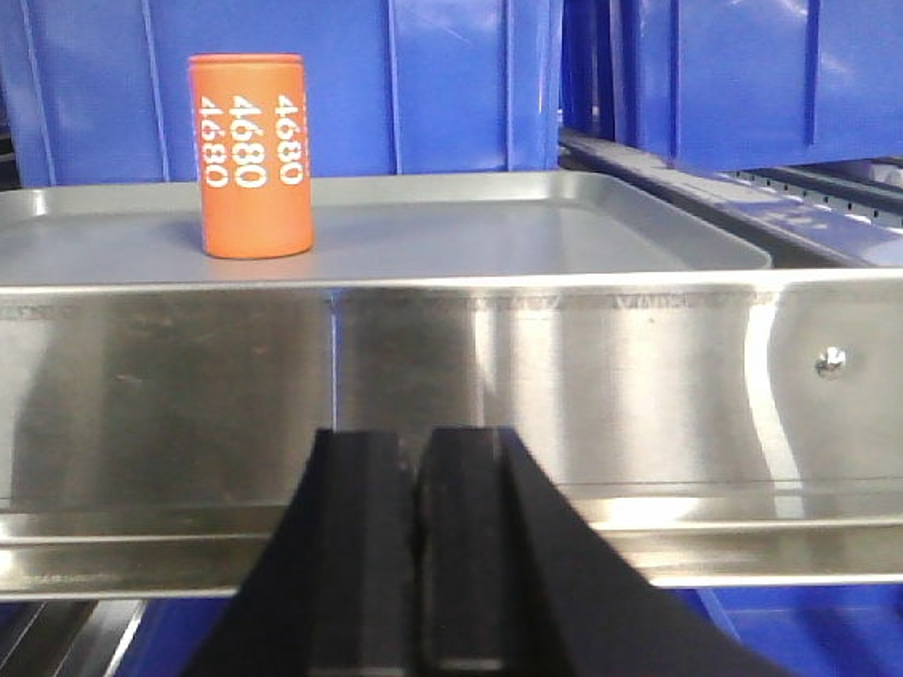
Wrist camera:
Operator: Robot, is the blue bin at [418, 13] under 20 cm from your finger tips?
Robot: Nope
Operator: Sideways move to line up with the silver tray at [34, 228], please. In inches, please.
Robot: Left by 7.6 in
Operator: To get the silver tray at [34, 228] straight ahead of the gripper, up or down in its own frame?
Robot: Down
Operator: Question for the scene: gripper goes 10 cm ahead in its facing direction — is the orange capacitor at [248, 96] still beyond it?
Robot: Yep
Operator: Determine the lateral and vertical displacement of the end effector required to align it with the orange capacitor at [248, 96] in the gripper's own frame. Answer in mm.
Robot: Left by 59 mm, up by 22 mm
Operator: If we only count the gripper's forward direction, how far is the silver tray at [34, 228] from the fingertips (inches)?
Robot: 11.8 in
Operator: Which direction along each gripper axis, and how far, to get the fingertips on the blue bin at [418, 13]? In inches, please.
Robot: Right by 0.5 in, up by 1.7 in, forward by 14.9 in
